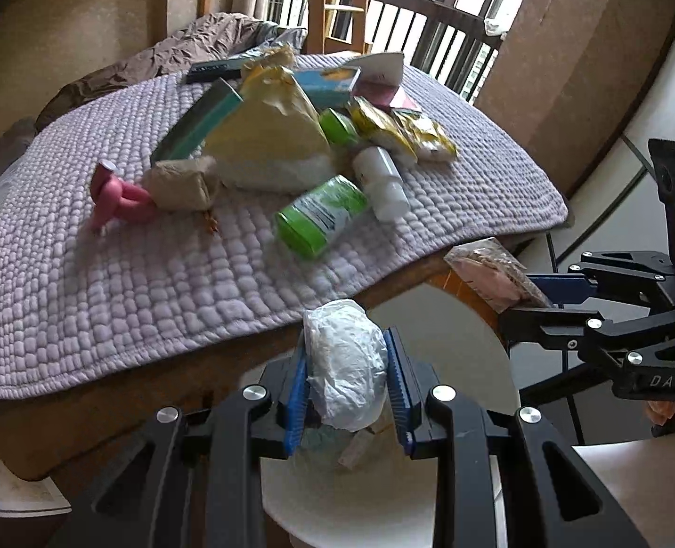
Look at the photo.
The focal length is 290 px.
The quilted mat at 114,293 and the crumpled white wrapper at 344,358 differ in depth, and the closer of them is the crumpled white wrapper.
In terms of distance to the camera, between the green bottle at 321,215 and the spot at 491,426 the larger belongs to the green bottle at 321,215.
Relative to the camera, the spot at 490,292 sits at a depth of 5.5 inches.
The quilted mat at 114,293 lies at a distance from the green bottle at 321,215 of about 5.5 inches.
